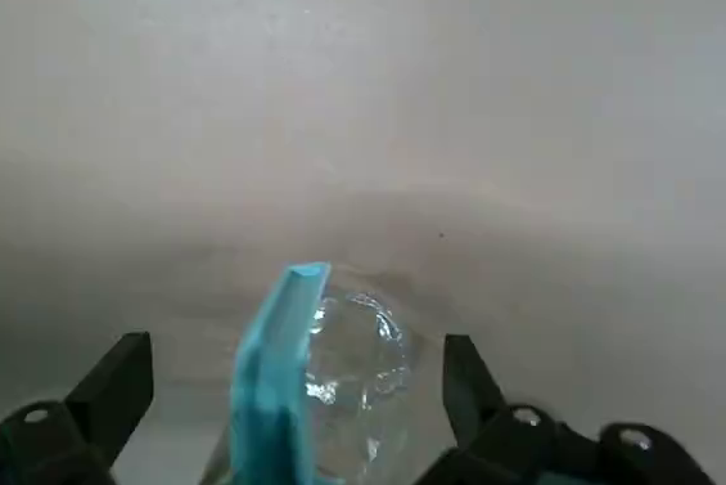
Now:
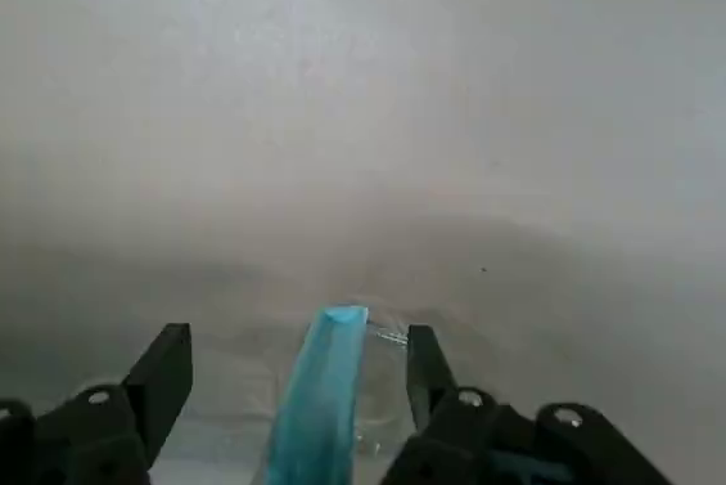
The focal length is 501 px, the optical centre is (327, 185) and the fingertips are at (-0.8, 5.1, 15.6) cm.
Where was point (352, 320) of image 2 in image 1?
[315, 276]
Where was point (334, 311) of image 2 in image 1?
[298, 267]
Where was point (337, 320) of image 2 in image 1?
[299, 275]
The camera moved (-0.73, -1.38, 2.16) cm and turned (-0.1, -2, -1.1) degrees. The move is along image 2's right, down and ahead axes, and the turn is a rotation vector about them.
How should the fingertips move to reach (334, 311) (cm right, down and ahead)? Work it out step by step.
Match in image 1: (298, 267)
Lens distortion: small
With the camera's turn undone = (298, 267) rotated by (0.1, 2, 1.1) degrees = (314, 266)
Shift in y = 266 - 311 = -45 px
Pixels from centre = 266 - 185 = 81 px
Depth = (focal length * move down - pixels from centre * move ahead) / shift = (501 * (-1.38) - 81 * 2.16) / (-45) = (-691.38 - 174.96) / (-45) = -866.34 / (-45) = 19.3 cm
Right of the camera = (x - centre x) * depth / focal length = (334 - 327) * 19.3 / 501 = 0.3 cm
Down from the camera = (y - centre y) * depth / focal length = (311 - 185) * 19.3 / 501 = 4.9 cm
From the fingertips = (right, down, depth) - fingertips = (0.3, 4.9, 19.3) - (-0.8, 5.1, 15.6) = (1.1, -0.2, 3.7) cm
Between the fingers? no
